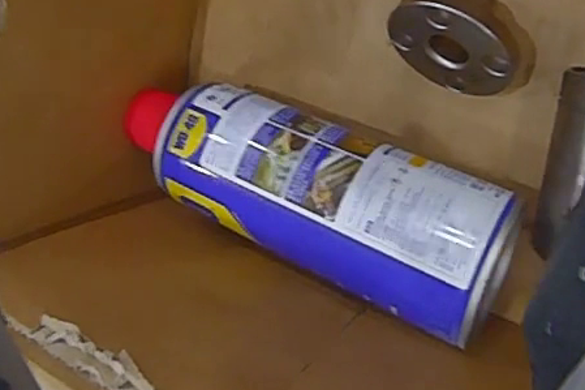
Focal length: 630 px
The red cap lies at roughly thirty-three centimetres from the camera.
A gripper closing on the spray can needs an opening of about six centimetres.
